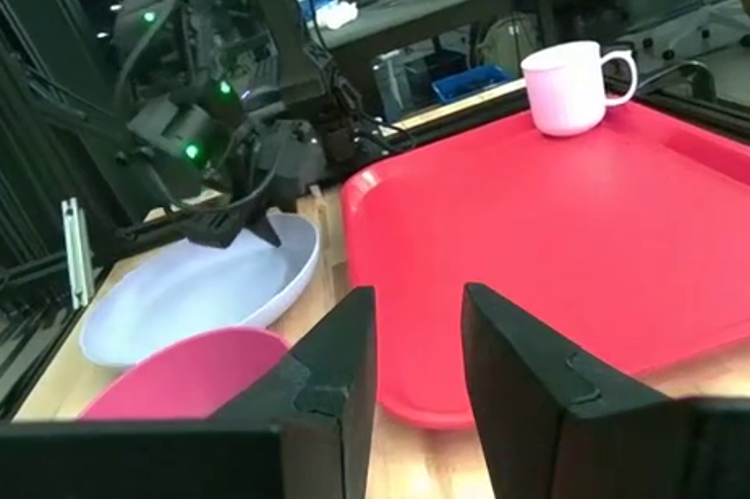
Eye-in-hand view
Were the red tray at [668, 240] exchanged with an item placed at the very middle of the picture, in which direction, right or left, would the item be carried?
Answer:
right
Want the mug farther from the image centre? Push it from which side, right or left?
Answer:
left
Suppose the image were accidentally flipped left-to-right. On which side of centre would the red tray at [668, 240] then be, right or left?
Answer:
left
